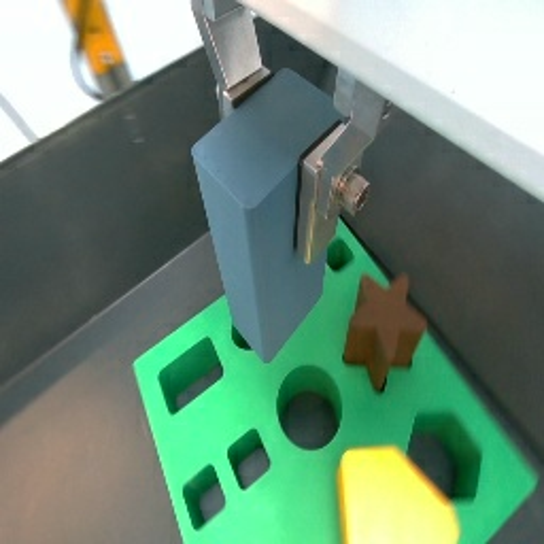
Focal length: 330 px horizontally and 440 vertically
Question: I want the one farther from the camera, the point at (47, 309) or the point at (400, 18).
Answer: the point at (47, 309)

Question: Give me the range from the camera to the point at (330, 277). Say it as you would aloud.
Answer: thirty-two centimetres

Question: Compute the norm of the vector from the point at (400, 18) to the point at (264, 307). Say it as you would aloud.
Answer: eleven centimetres

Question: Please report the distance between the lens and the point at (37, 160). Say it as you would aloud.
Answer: thirty centimetres

